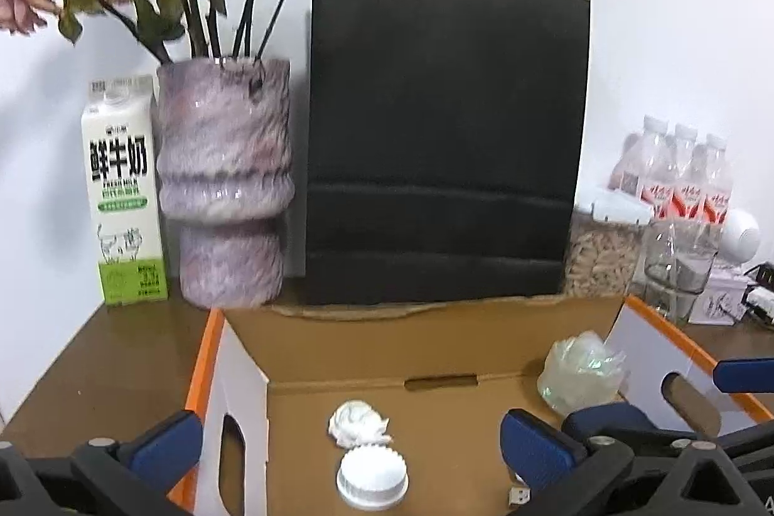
After rotating the image 360 degrees, does the white lid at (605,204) appear to the left of the small white cap at (371,482)?
=> no
If a card slides sideways across the lens and the flower vase is still visible after the white lid is hidden, which side did the card come from, right or left?
=> right
To shift a zoomed-in viewing window from the small white cap at (371,482) over to the flower vase, would the window move right or left?
=> left
Is a leftward sweep from the image centre the one that risks meeting the milk carton at (117,122)?
=> yes
If a ripple spread out evenly in all directions from the camera, which object would it pass first, the small white cap at (371,482) or the flower vase?
=> the small white cap
